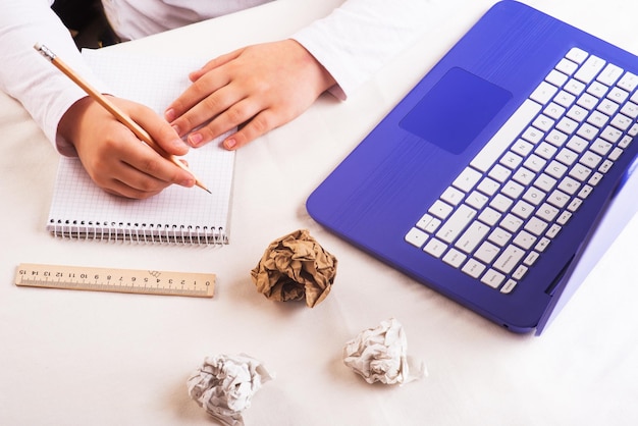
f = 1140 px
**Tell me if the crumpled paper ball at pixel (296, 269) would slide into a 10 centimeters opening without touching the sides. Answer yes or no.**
Yes.

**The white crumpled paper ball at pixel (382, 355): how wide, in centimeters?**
Approximately 6.4 centimeters.

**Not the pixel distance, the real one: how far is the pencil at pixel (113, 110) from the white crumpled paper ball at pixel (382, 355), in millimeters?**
Approximately 288 millimeters.

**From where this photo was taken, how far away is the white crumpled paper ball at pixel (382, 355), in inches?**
Approximately 34.1 inches.

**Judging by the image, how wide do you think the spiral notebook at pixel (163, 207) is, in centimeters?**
Approximately 14.5 centimeters.

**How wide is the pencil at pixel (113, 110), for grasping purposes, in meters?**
Approximately 0.006 meters.

